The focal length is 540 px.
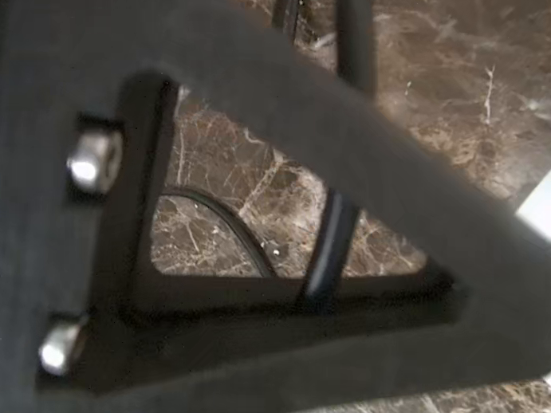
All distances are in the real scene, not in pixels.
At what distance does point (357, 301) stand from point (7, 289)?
0.05 metres

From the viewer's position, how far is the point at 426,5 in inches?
10.94

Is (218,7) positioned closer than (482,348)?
Yes

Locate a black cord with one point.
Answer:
(328,242)

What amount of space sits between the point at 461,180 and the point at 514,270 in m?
0.01

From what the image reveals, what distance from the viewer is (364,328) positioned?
0.07 metres

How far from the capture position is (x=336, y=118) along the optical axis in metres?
0.06

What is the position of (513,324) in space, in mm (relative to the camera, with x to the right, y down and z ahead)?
(30, 14, 74)

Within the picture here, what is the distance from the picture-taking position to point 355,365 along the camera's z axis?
0.234 ft

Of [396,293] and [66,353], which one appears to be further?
[396,293]

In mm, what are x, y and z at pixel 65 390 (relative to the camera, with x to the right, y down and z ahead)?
(-25, 20, 60)

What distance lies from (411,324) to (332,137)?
0.090 feet

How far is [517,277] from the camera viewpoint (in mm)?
73

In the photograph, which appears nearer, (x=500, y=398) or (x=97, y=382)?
(x=97, y=382)

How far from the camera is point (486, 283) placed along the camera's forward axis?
0.07m

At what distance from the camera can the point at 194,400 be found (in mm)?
66

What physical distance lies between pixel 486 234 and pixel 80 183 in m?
0.05

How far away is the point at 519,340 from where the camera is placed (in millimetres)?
75
